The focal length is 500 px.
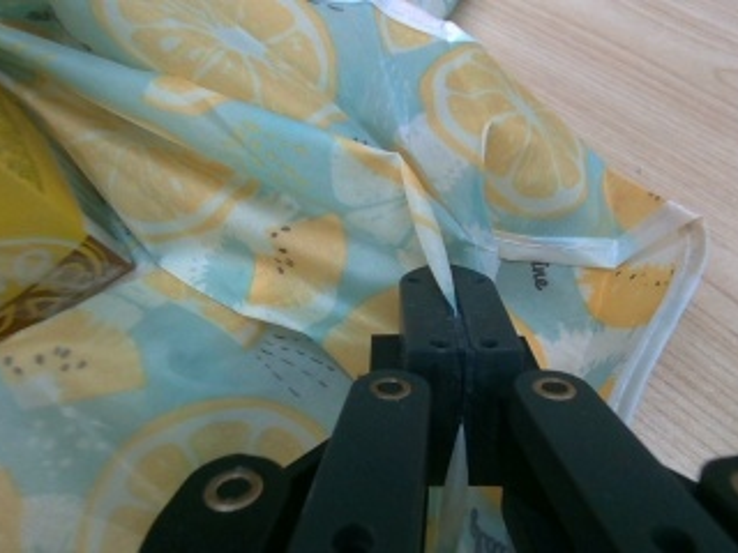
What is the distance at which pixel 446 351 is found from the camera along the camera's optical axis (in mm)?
77

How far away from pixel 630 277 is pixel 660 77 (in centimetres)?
7.9

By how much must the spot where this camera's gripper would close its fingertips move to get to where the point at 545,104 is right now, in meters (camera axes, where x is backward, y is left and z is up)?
(-0.029, -0.035, 0.056)

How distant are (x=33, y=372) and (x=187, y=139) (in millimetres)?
58

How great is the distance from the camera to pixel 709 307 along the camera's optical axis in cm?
11.9

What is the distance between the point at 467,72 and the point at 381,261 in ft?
0.166

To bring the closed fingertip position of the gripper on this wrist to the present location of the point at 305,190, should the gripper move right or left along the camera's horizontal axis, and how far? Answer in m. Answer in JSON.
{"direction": "left", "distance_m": 0.029}

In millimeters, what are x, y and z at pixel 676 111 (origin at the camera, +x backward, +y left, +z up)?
(-140, -90, 48)

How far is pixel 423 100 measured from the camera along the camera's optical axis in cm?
13.0

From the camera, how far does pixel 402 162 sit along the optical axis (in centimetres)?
10.4

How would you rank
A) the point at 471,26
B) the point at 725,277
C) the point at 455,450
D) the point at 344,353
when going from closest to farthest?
the point at 455,450 < the point at 344,353 < the point at 725,277 < the point at 471,26

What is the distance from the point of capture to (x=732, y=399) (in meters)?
0.112

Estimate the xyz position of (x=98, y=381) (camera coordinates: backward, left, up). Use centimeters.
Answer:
(-9.7, 5.1, -2.0)

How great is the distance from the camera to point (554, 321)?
0.101 metres

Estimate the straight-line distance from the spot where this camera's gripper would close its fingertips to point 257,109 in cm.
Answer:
6.6

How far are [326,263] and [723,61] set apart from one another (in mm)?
138

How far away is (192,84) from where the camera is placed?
0.130 meters

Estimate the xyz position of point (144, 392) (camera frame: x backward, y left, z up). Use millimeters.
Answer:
(-97, 42, -22)

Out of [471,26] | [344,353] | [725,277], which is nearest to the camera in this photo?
[344,353]

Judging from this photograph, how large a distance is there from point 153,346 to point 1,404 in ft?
0.089

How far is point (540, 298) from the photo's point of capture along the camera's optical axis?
105 mm

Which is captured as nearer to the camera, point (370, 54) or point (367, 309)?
point (367, 309)

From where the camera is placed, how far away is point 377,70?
134mm

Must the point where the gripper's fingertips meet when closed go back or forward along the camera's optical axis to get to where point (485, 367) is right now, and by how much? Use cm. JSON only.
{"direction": "back", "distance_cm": 3.6}

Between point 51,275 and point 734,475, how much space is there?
11.3 centimetres

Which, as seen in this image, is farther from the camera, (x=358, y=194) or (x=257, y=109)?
(x=257, y=109)

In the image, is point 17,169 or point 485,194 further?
point 485,194
